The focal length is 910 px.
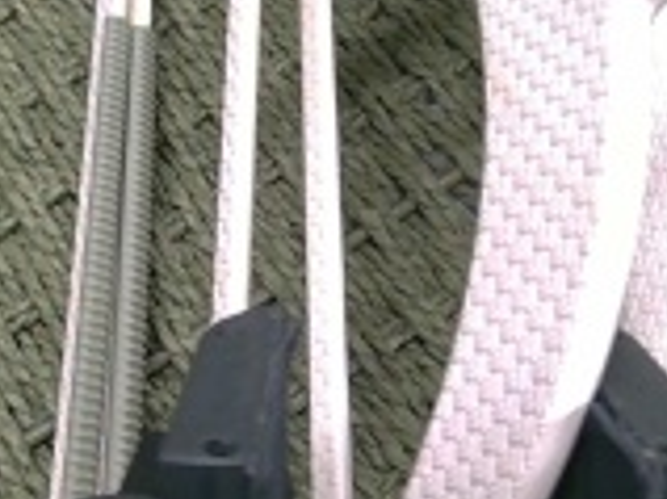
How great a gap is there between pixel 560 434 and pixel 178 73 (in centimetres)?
15.9

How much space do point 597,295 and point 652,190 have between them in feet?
0.062

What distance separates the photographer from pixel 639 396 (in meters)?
0.080

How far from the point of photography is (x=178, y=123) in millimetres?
209

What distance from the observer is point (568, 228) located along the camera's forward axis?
0.077m

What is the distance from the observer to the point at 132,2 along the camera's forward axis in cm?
22.2

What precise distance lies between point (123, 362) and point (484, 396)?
116 millimetres

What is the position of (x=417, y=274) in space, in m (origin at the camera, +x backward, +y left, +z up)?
(-0.190, -0.017, -0.006)

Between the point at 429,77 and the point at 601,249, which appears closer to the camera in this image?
the point at 601,249

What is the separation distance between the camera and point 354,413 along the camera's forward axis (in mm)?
177

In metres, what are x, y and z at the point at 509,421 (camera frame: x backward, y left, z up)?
(-0.078, -0.015, -0.015)

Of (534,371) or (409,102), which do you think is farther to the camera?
(409,102)

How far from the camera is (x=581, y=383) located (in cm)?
7.7

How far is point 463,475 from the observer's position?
3.12 inches

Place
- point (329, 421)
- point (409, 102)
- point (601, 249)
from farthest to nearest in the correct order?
1. point (409, 102)
2. point (329, 421)
3. point (601, 249)

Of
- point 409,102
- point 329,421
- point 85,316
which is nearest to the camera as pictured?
point 329,421

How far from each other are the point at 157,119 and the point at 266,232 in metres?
0.039

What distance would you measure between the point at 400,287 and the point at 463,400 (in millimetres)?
109

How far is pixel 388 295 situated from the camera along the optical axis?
0.618 feet

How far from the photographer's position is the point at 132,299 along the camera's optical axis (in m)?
0.188

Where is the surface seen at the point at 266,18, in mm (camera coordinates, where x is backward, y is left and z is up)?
(-220, 16, 54)
